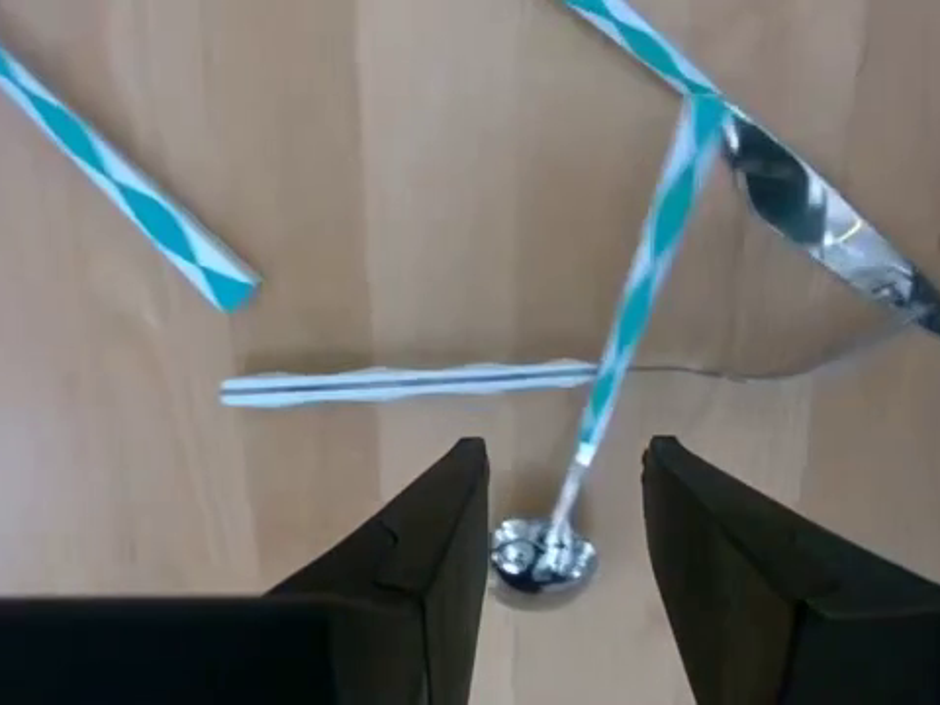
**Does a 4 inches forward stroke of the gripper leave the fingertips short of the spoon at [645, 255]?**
No.

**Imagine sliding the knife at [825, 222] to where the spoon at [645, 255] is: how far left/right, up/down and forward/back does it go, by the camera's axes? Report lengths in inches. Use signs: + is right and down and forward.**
-2.2, 0.5, -0.5

